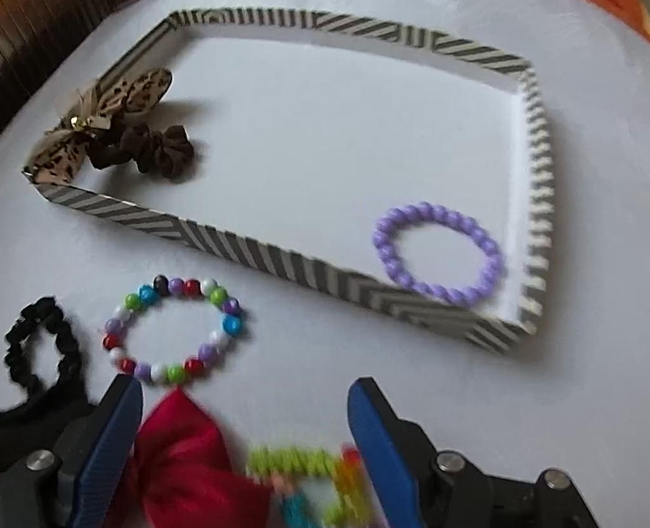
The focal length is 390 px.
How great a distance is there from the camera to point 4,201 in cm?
24.7

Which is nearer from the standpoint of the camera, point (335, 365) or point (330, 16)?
point (335, 365)

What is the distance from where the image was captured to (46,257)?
0.216 m

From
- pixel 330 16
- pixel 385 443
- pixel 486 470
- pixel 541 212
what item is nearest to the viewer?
pixel 385 443

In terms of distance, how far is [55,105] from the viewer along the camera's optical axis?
31.0cm

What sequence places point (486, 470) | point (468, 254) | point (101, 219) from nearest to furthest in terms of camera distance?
1. point (486, 470)
2. point (468, 254)
3. point (101, 219)

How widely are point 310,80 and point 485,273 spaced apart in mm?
198

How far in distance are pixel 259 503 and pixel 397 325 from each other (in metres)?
0.106

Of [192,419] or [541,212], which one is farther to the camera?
[541,212]

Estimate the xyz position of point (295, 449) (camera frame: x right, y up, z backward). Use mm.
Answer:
(-10, -80, -156)

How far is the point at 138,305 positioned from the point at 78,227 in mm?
89

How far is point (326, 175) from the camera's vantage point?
23.9 centimetres

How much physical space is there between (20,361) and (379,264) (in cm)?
21.4

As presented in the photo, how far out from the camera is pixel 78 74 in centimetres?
33.4

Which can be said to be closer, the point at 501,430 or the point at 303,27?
the point at 501,430

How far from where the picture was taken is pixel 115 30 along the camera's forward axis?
366 millimetres

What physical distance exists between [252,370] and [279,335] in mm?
22

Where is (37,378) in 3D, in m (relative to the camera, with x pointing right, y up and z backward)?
(-0.158, -0.064, -0.168)

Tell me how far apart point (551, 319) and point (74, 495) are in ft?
0.738

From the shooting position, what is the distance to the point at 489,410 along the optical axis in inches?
6.69

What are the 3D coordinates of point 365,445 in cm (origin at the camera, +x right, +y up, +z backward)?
(1.3, -5.0, -10.1)

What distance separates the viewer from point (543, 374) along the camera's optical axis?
0.178 m

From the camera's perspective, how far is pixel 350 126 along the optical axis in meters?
0.261
